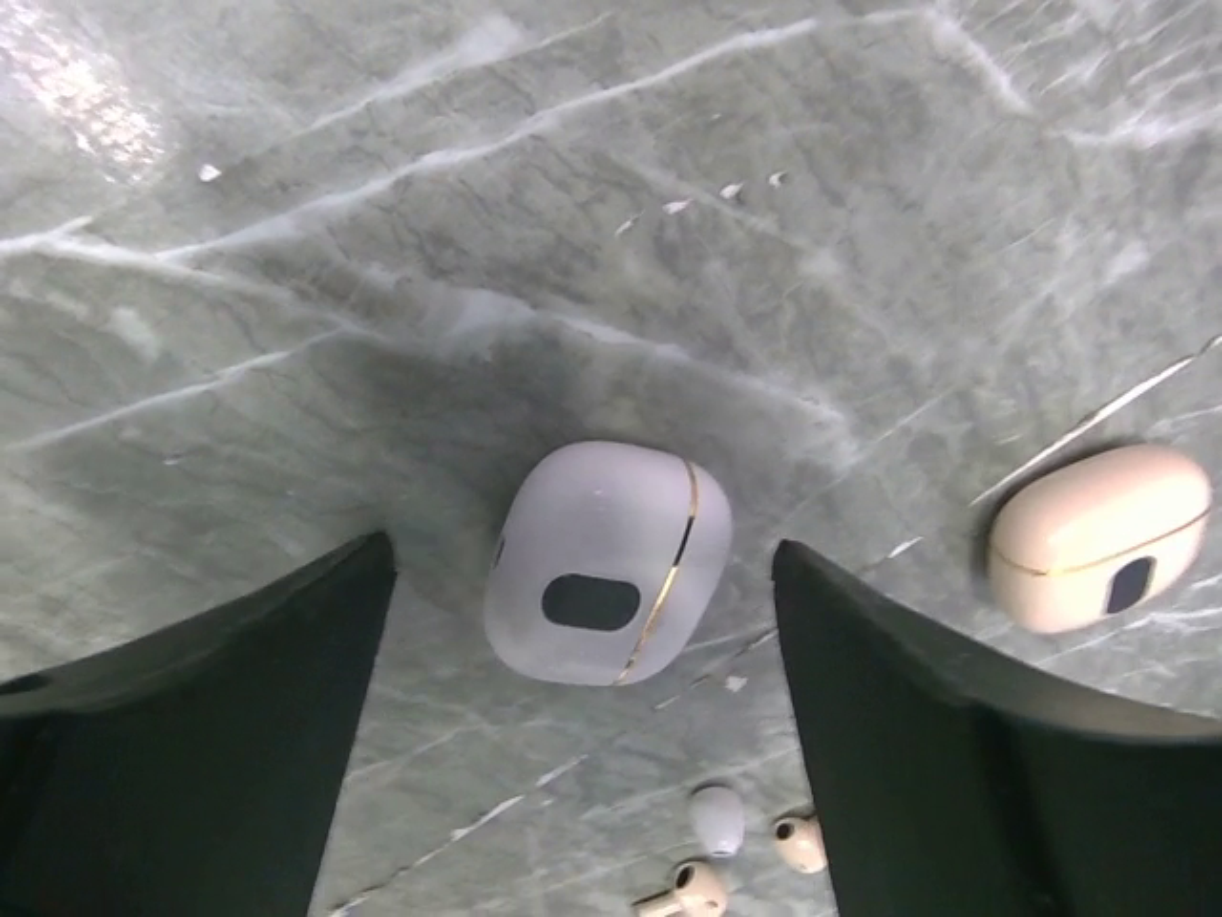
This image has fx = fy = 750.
Quick one: depth of the white charging case at pixel column 608, row 589 in millimetres? Roughly is fine.
Answer: I'd say 140 millimetres.
The white charging case at pixel column 608, row 589 — how wide is it in reality in millimetres? Roughly is fine.
Answer: Probably around 44 millimetres.
The beige case at pixel column 1102, row 537 from the white charging case at pixel column 608, row 589, distance in millimetres? Roughly is fine.
Answer: Somewhere around 120 millimetres.
Compute the depth of the beige case at pixel column 1102, row 537 in camera coordinates. (Unit: millimetres) Roughly is fine.
Answer: That's 172 millimetres.
